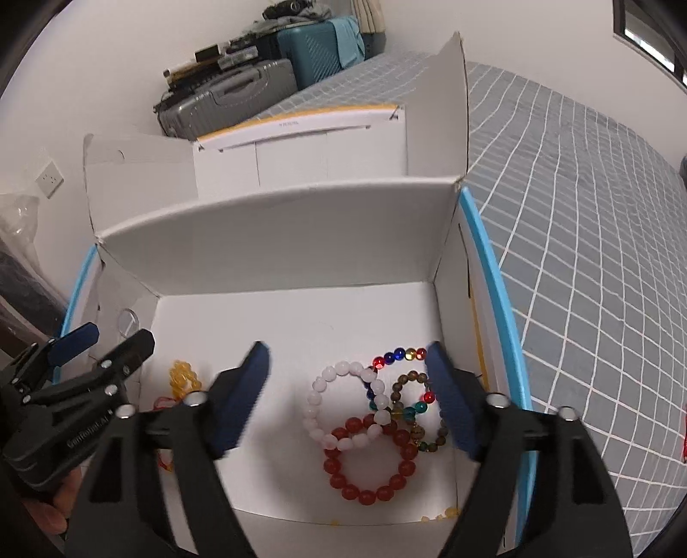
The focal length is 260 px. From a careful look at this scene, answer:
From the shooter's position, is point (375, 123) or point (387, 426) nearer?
point (387, 426)

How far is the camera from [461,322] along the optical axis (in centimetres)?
16.7

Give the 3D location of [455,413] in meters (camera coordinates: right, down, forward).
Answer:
(0.036, 0.046, 0.078)

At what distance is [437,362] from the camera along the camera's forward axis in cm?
10.0

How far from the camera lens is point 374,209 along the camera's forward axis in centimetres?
17.1

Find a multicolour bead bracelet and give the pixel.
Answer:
(399,355)

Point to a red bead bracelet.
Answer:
(369, 464)

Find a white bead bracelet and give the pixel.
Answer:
(344, 404)

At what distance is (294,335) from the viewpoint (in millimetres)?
233

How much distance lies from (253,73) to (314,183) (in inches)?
30.46

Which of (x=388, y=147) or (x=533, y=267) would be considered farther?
(x=388, y=147)

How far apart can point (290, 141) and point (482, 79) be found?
0.766 meters

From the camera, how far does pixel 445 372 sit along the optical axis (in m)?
0.091

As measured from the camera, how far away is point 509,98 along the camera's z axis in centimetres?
56.4

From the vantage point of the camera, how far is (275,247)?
20.4 cm

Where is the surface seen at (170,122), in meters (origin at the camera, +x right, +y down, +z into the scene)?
(-0.516, -0.449, 0.524)

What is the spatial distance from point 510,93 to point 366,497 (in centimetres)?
100.1

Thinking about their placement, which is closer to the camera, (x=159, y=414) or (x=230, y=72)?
(x=159, y=414)

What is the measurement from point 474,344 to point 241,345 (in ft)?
0.659

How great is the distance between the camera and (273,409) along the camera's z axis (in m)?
0.198
